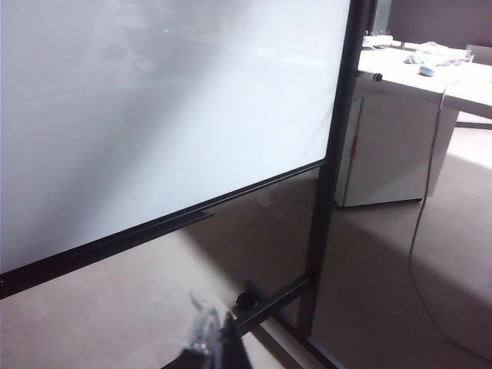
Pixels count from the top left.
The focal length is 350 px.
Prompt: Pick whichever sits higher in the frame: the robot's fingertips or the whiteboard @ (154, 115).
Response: The whiteboard @ (154, 115).

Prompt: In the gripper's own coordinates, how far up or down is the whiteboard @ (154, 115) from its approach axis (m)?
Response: 0.061m down.

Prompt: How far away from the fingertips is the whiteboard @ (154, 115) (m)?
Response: Approximately 0.399m.

